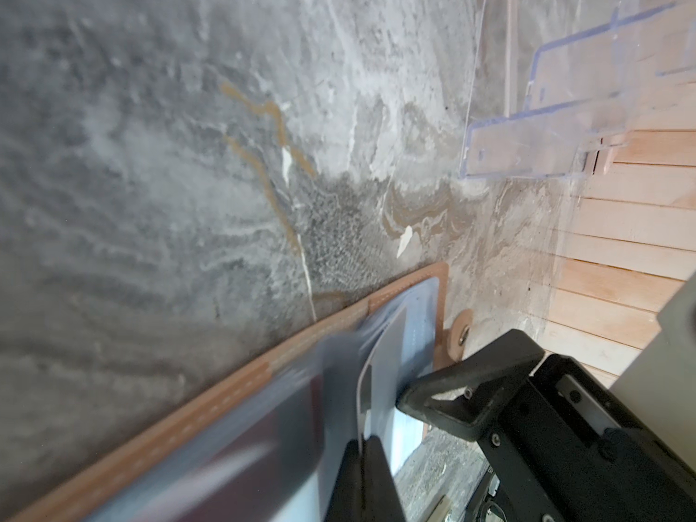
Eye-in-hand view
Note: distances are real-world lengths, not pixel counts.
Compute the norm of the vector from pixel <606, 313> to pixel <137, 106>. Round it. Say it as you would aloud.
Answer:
Eighty centimetres
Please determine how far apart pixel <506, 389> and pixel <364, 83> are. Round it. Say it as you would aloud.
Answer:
Fourteen centimetres
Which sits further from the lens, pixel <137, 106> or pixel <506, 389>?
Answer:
Pixel <506, 389>
